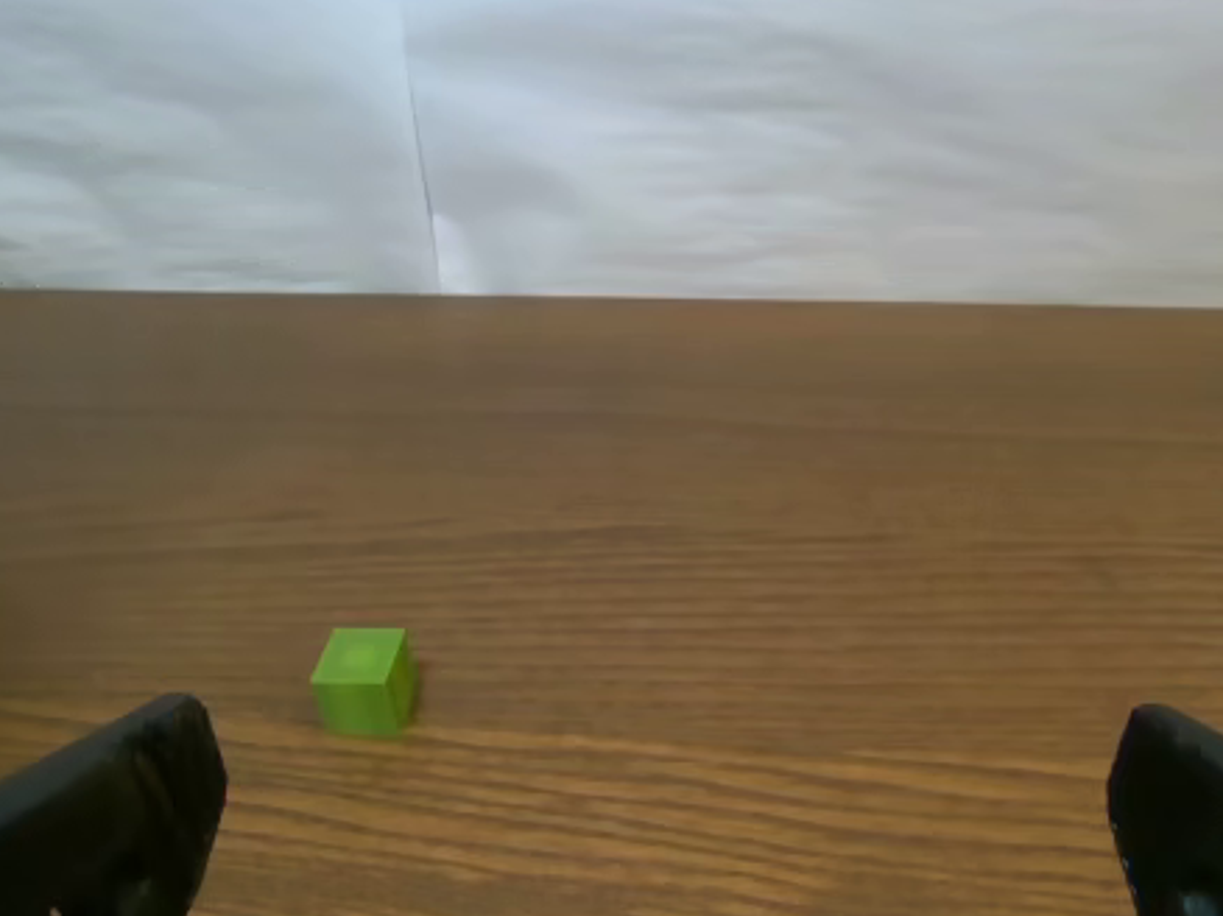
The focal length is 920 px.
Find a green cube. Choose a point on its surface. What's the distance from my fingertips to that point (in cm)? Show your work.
Where the fingertips would meet: at (662, 751), depth: about 9.9 cm
Green cube: at (364, 680), depth: about 30.5 cm
Forward = object depth - fingertip depth = 30.5 - 9.9 = 20.6 cm
Right of the fingertips: about -9.9 cm
Down from the fingertips: about 4.0 cm
Distance = sqrt(forward^2 + right^2 + down^2) = sqrt(20.6^2 + (-9.9)^2 + 4.0^2) = 23.2 cm
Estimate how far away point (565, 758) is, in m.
0.307
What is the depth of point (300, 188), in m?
0.633
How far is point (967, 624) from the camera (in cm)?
35.6
